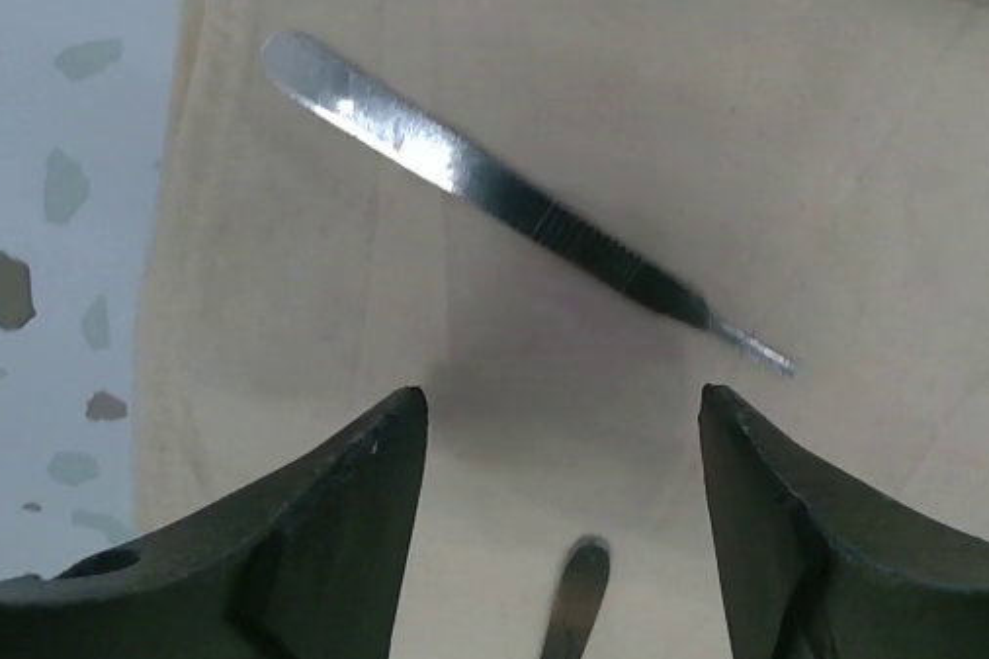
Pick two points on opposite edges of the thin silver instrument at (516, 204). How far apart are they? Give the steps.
Actual size ≈ 12.5 cm
Opposite edges: (265, 45), (783, 374)
Size in the image = sqrt((783 - 265)^2 + (374 - 45)^2) = 614 px
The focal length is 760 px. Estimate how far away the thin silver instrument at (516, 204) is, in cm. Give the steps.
Distance = focal length * actual size / size in the image = 760 * 12.5 / 614 = 15.5 cm
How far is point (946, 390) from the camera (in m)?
0.167
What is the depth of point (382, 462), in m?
0.116
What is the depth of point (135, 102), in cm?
15.2
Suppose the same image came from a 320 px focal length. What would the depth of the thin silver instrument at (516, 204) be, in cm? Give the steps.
Distance = focal length * actual size / size in the image = 320 * 12.5 / 614 = 6.5 cm
